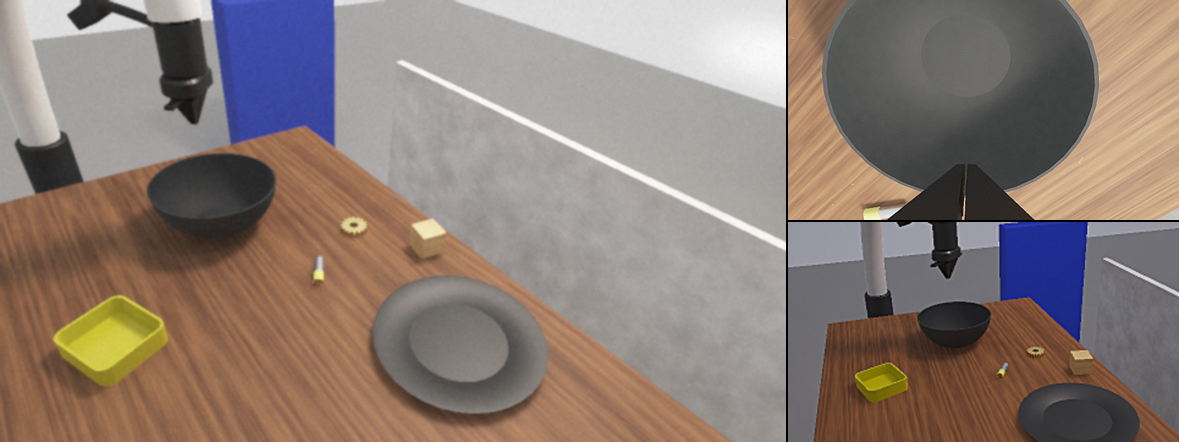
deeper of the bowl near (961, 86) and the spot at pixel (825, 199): the spot at pixel (825, 199)
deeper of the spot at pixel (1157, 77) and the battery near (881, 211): the battery near (881, 211)
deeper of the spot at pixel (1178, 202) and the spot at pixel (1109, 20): the spot at pixel (1178, 202)
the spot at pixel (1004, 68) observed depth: 0.330 meters
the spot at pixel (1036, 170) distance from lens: 0.306 meters
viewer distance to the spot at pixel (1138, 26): 0.313 meters
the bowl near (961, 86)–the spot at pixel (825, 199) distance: 0.220 meters
